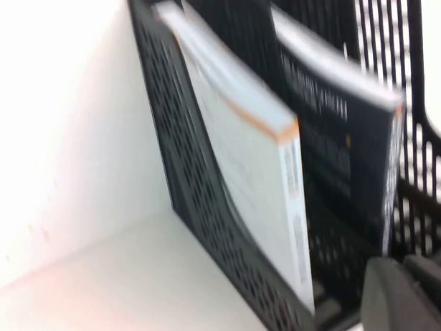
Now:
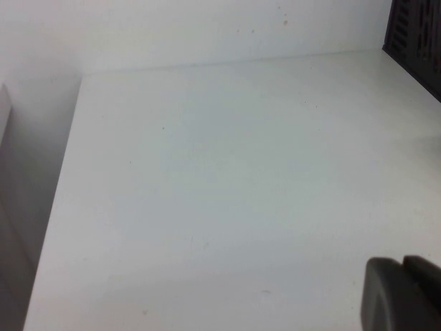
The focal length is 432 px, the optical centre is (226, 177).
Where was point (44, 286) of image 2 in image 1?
out of view
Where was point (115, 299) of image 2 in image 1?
out of view
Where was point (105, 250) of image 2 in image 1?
out of view
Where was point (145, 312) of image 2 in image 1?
out of view
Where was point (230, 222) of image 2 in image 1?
out of view
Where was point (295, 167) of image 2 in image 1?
out of view
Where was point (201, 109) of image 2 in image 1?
out of view
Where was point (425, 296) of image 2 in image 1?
on the gripper
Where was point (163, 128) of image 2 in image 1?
out of view
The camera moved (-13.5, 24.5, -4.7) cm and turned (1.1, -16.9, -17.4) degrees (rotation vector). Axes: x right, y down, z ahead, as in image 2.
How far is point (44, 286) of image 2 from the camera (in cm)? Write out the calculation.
Match in image 1: out of view, so can't triangulate
Estimated depth: about 29.7 cm
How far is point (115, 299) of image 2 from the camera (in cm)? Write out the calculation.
Match in image 1: out of view, so can't triangulate
Estimated depth: about 28.7 cm
